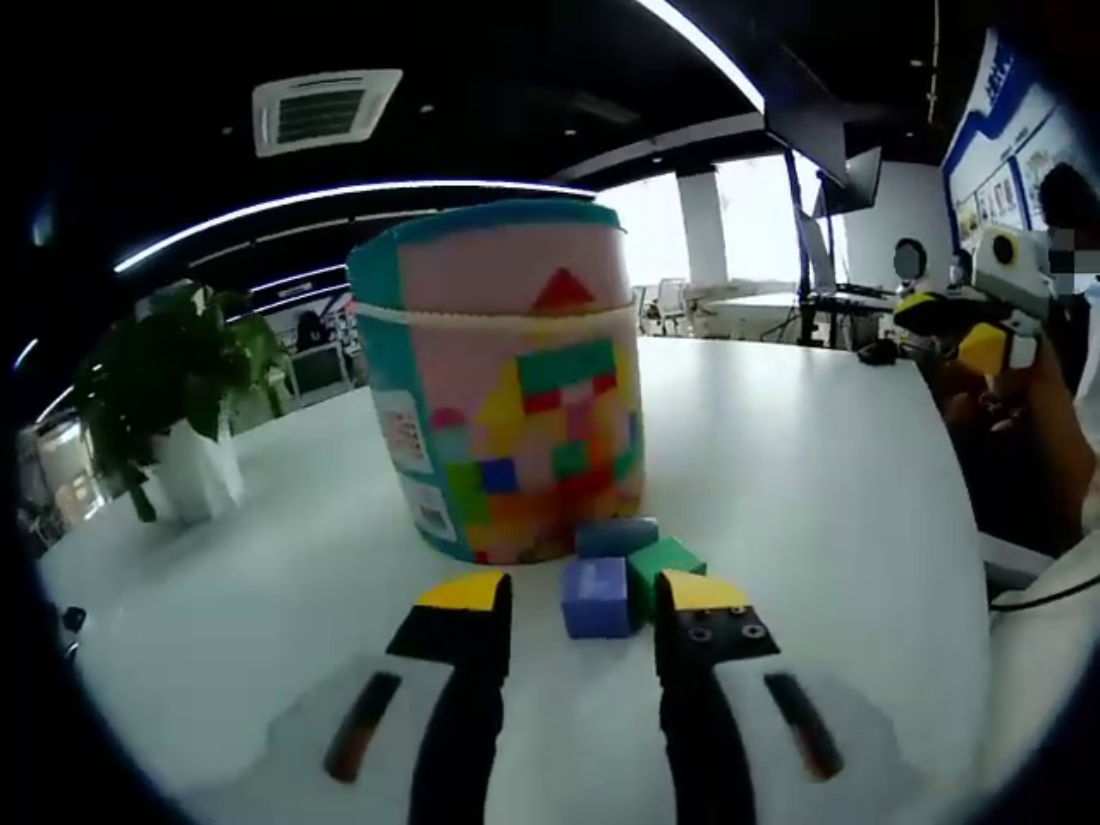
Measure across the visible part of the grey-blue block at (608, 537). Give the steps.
Physical size ≈ 4.4 cm
Opposite edges: (577, 540), (659, 533)
Apparent size = √((659 − 577)² + (540 − 533)²) = 82 px
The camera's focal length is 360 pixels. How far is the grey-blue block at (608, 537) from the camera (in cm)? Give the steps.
Distance = focal length × physical size ÷ apparent size = 360 × 4.4 ÷ 82 = 19.3 cm
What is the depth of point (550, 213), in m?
0.154
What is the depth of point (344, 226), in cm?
406.1
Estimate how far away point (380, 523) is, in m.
0.265
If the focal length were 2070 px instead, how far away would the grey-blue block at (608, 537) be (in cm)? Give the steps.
Distance = focal length × physical size ÷ apparent size = 2070 × 4.4 ÷ 82 = 111.1 cm
